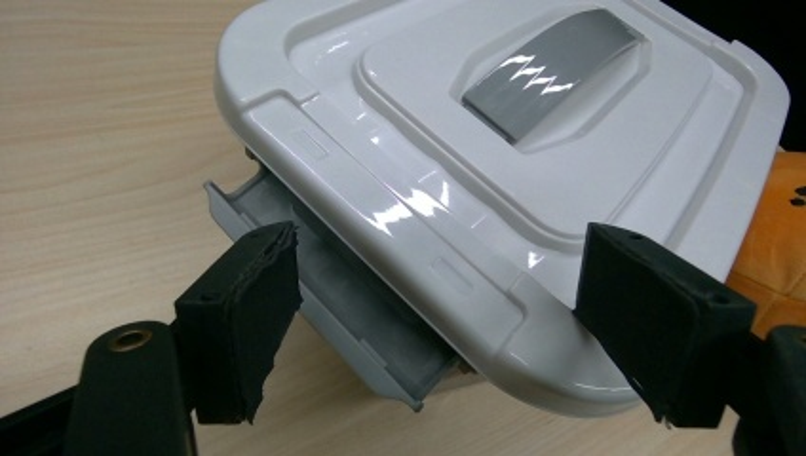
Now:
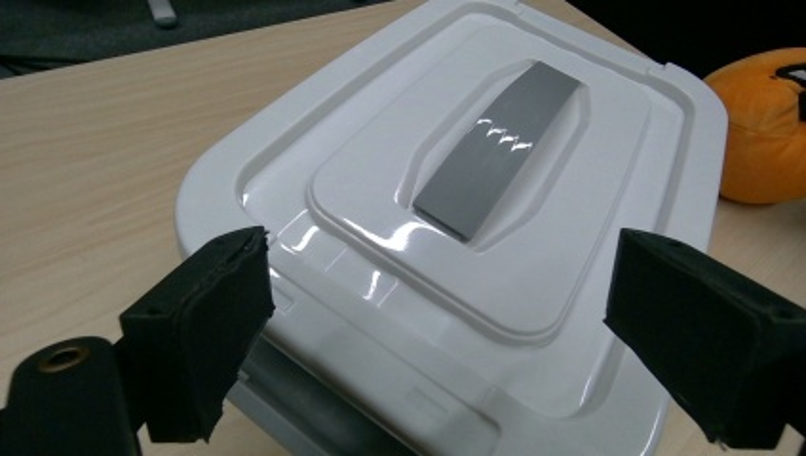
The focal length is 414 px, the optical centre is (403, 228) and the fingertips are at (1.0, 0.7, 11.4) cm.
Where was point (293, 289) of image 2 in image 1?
[332, 145]
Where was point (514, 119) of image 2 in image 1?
[568, 52]
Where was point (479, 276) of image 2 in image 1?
[523, 176]
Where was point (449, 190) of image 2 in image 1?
[500, 96]
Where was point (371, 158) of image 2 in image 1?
[427, 51]
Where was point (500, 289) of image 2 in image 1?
[543, 193]
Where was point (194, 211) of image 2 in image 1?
[240, 52]
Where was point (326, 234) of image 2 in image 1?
[369, 106]
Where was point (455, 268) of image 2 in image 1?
[499, 164]
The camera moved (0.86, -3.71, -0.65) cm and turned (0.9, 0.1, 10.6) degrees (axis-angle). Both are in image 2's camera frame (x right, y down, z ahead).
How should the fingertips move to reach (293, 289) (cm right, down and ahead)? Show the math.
Match in image 1: (332, 145)
Lens distortion: small
Corrected for the turn = (332, 145) rotated by (-0.9, -0.1, -10.6) degrees = (318, 166)
Disparity in y = 166 − 289 = -123 px
Pixels from centre = 166 − 228 = -62 px
Depth = (focal length × move down − pixels from centre × move ahead) / disparity = (414 × (-3.71) − (-62) × (-0.65)) / (-123) = (-1535.94 − 40.3) / (-123) = -1576.24 / (-123) = 12.8 cm
Right of the camera = (x − centre x) × depth / focal length = (293 − 403) × 12.8 / 414 = -3.4 cm
Down from the camera = (y − centre y) × depth / focal length = (289 − 228) × 12.8 / 414 = 1.9 cm
Offset = (right, down, depth) − fingertips = (-3.4, 1.9, 12.8) − (1.0, 0.7, 11.4) = (-4.4, 1.2, 1.4) cm
Would the fingertips close on that exact spot? maybe
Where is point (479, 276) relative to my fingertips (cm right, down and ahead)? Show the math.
Match in image 1: (523, 176)
Lens distortion: small
Corrected for the turn = (523, 176) rotated by (-0.9, -0.1, -10.6) degrees = (511, 162)
Disparity in y = 162 − 276 = -114 px
Pixels from centre = 162 − 228 = -66 px
Depth = (focal length × move down − pixels from centre × move ahead) / disparity = (414 × (-3.71) − (-66) × (-0.65)) / (-114) = (-1535.94 − 42.9) / (-114) = -1578.84 / (-114) = 13.8 cm
Right of the camera = (x − centre x) × depth / focal length = (479 − 403) × 13.8 / 414 = 2.5 cm
Down from the camera = (y − centre y) × depth / focal length = (276 − 228) × 13.8 / 414 = 1.6 cm
Offset = (right, down, depth) − fingertips = (2.5, 1.6, 13.8) − (1.0, 0.7, 11.4) = (1.5, 0.9, 2.4) cm
Would the fingertips close on that exact spot? no
